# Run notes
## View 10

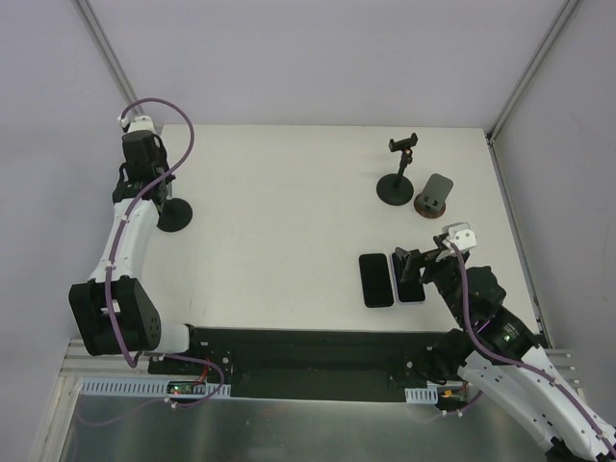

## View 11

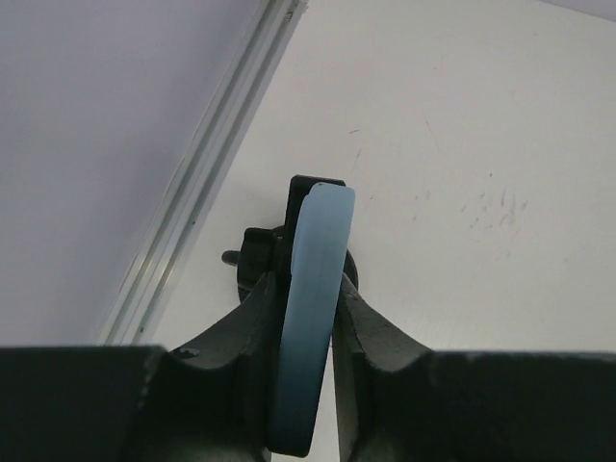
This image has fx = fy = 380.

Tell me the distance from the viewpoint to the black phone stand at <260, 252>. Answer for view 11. 259 mm
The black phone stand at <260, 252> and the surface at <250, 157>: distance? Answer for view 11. 165 mm
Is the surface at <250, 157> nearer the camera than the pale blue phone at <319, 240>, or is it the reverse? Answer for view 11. The pale blue phone at <319, 240>
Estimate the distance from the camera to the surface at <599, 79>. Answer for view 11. 380 mm
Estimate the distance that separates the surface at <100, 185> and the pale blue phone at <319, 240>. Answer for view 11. 303 mm
